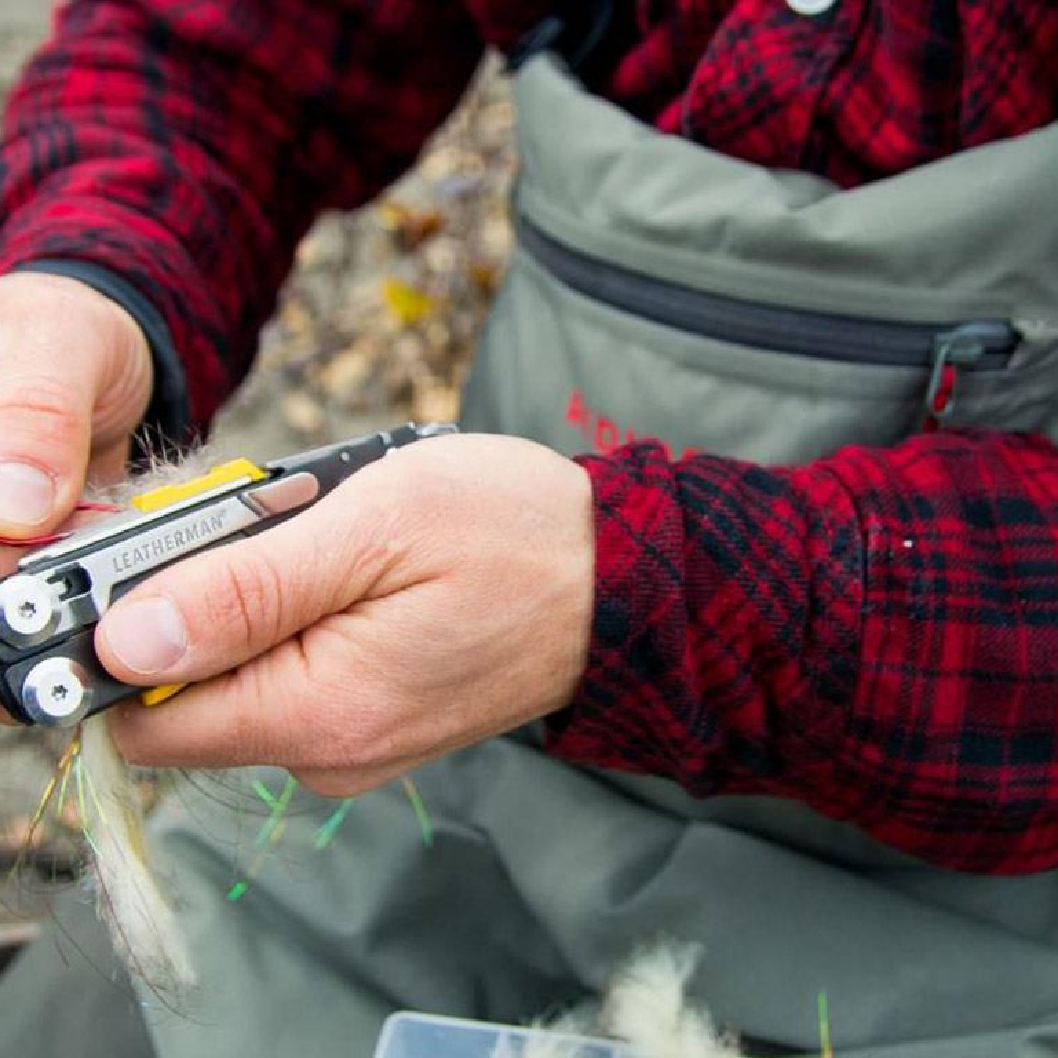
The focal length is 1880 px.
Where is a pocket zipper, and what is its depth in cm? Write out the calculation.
Location: (781, 321)
Edge pixels: (515, 237), (1002, 368)
Span in the image = √((1002 − 515)² + (368 − 237)²) = 504 px
Real span ≈ 16.0 cm
Distance from the camera = focal length × real span ÷ span in the image = 1880 × 16.0 ÷ 504 = 59.7 cm
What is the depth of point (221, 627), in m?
0.493
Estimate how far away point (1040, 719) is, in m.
0.534
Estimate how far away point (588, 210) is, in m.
0.646
